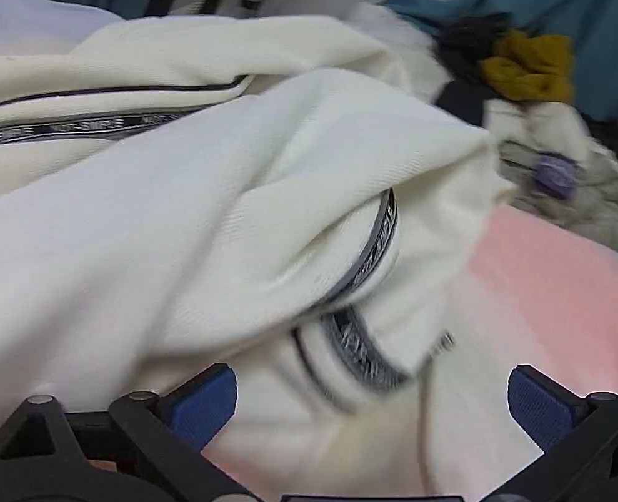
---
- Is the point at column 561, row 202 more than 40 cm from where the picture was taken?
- yep
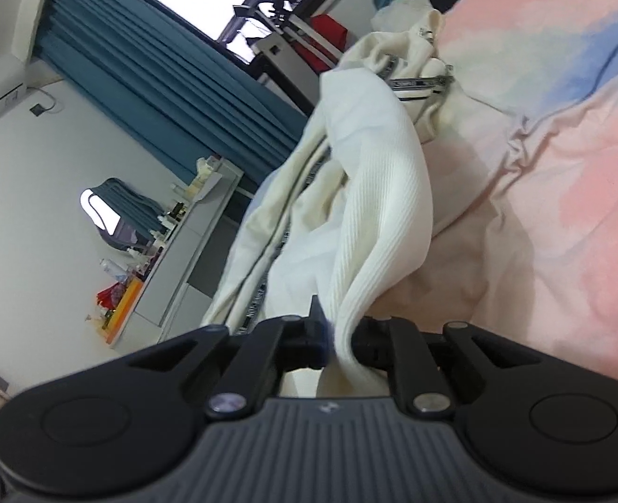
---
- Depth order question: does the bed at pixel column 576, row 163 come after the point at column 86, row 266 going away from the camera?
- nope
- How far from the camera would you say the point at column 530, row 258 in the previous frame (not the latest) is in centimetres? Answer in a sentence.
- The point at column 530, row 258 in the previous frame (not the latest) has a depth from the camera of 33.3 cm.
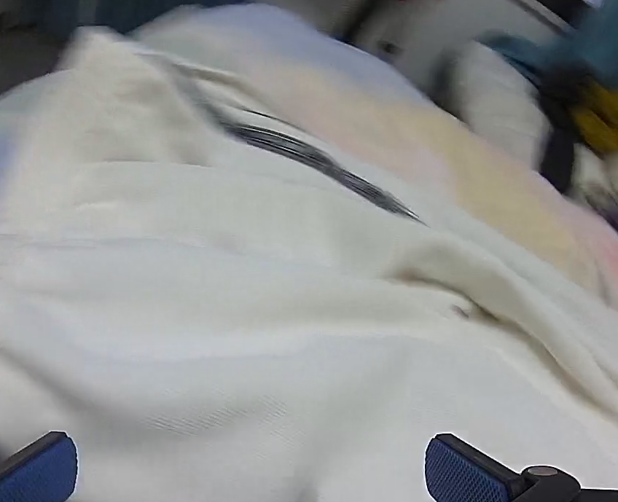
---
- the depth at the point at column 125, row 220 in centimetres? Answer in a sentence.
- The distance from the camera to the point at column 125, row 220 is 29.5 cm.
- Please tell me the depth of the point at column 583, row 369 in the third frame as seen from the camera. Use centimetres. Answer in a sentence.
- The photo places the point at column 583, row 369 in the third frame at a depth of 43.5 cm.
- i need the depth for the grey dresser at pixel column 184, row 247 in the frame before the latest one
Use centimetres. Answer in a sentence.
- The distance between the camera and the grey dresser at pixel column 184, row 247 in the frame before the latest one comes out to 164.7 cm.
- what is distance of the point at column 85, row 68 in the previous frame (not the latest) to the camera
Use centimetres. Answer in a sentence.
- The estimated depth of the point at column 85, row 68 in the previous frame (not the latest) from the camera is 183.1 cm.
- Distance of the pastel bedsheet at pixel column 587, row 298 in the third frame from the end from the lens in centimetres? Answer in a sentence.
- The range from the camera to the pastel bedsheet at pixel column 587, row 298 in the third frame from the end is 32.8 cm.
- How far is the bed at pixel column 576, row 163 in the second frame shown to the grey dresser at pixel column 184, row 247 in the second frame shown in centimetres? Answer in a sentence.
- A straight line from the bed at pixel column 576, row 163 in the second frame shown to the grey dresser at pixel column 184, row 247 in the second frame shown would be 166.1 cm long.
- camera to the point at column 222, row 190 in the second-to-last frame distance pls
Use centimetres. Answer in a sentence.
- The camera sees the point at column 222, row 190 in the second-to-last frame at a depth of 196.1 cm.
